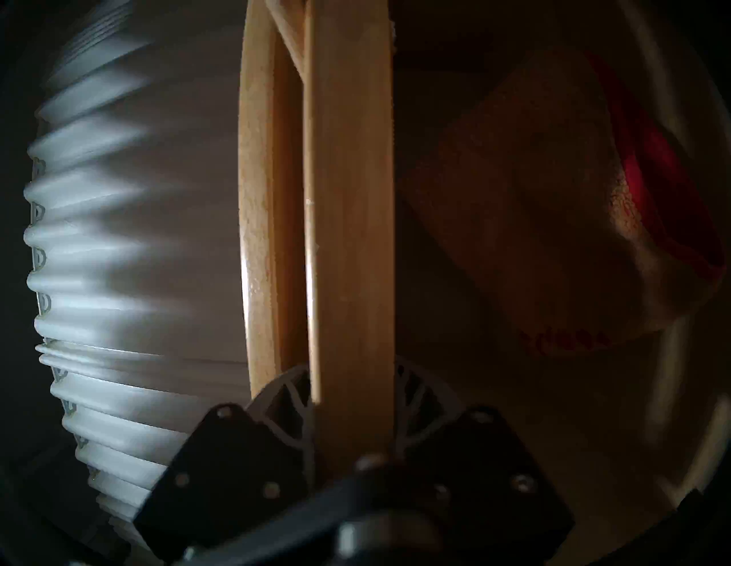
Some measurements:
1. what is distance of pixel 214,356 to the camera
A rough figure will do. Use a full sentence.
The camera sees pixel 214,356 at a depth of 40 inches.
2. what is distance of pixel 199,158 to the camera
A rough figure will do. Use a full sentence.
The camera sees pixel 199,158 at a depth of 37 inches.
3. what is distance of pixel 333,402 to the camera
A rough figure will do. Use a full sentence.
The camera sees pixel 333,402 at a depth of 3 inches.
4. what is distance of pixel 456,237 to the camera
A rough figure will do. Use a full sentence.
The camera sees pixel 456,237 at a depth of 8 inches.
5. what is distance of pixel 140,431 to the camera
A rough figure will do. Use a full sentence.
The camera sees pixel 140,431 at a depth of 42 inches.
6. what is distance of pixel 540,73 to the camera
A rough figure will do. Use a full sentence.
The camera sees pixel 540,73 at a depth of 6 inches.
